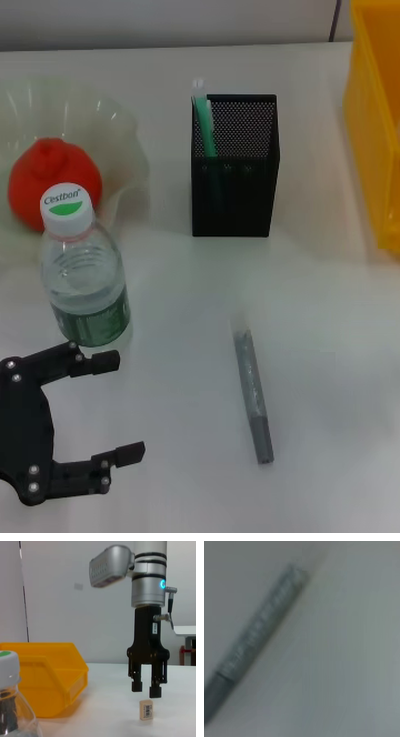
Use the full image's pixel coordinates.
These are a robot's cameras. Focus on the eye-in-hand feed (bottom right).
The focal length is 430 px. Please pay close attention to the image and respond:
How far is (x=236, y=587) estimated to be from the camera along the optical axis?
274 mm

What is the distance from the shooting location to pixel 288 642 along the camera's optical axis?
0.257 metres

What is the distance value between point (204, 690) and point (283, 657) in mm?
49

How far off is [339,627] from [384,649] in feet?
0.099

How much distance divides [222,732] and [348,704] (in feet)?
0.247

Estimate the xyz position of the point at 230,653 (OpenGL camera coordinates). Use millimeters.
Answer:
(-41, -9, -255)

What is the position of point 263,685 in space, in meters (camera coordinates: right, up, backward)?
(-0.022, -0.027, -0.256)

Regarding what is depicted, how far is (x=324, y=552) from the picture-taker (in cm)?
26.5

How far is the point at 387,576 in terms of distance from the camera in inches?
9.91

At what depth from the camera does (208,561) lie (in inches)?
11.15

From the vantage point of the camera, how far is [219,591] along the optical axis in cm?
27.6

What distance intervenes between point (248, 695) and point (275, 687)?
1.7 centimetres

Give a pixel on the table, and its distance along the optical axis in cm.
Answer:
[354, 663], 24.5 cm

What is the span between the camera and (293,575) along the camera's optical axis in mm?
266

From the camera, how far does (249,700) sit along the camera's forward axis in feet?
0.839
